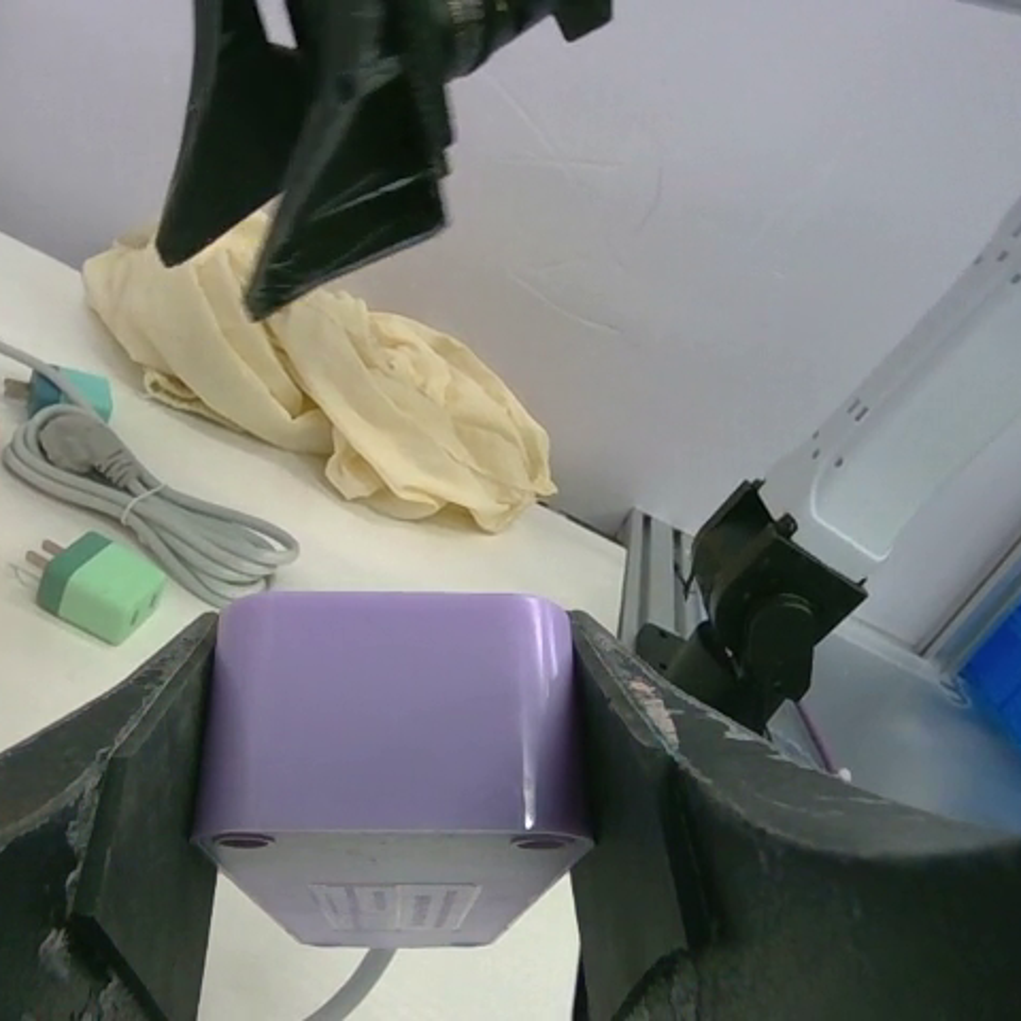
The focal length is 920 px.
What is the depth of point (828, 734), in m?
0.625
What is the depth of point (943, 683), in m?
0.779
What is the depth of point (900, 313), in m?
0.720
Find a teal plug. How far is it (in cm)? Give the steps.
Location: (103, 583)
Edges: (70, 624), (112, 540)
Apparent size = √((112 − 70)² + (624 − 540)²) = 94 px
True size ≈ 4.4 cm
Distance = focal length × true size ÷ apparent size = 920 × 4.4 ÷ 94 = 43.1 cm
